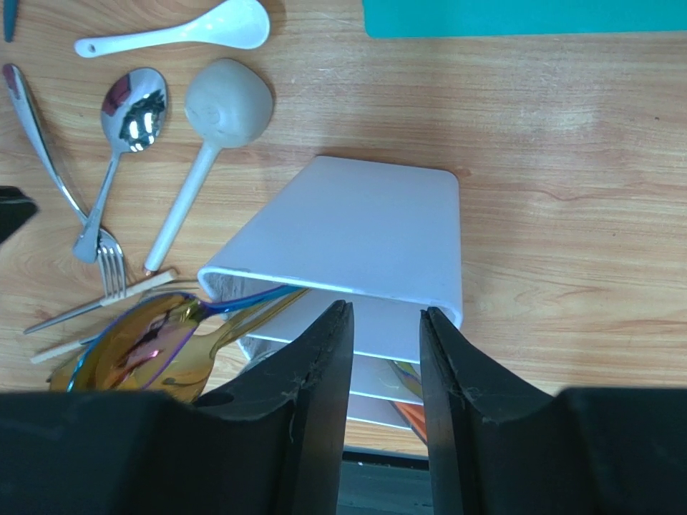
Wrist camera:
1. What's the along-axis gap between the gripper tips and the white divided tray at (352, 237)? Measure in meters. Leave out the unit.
0.045
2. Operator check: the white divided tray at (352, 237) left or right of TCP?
left
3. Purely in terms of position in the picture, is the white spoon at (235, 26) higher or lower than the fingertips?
higher
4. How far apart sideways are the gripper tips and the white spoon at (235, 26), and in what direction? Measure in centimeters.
left 8.0
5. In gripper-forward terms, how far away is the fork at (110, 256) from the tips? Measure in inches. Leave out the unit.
5.4
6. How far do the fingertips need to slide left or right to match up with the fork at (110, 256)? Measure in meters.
left 0.208
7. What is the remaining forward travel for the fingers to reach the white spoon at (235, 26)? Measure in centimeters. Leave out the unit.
16.5
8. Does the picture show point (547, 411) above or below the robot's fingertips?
below
